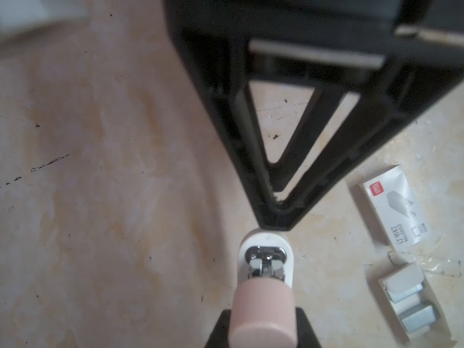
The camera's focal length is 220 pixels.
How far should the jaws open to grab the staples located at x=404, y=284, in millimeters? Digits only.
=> 21
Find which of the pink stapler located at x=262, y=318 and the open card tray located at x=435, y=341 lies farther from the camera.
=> open card tray
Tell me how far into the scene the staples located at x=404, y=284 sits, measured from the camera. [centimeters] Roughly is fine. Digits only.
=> 17
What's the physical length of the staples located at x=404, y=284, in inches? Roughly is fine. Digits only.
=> 1
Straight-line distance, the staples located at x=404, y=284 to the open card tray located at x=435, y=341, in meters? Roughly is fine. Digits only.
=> 0.05
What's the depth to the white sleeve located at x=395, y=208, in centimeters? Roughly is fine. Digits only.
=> 17
